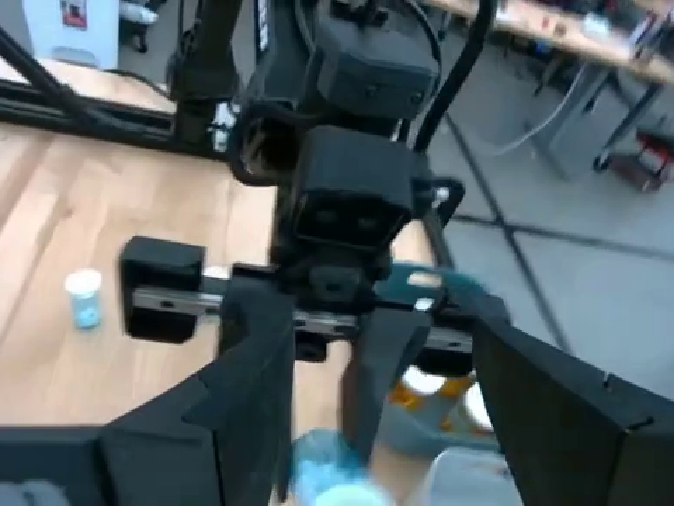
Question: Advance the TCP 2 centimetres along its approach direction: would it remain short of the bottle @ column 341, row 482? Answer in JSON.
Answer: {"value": false}

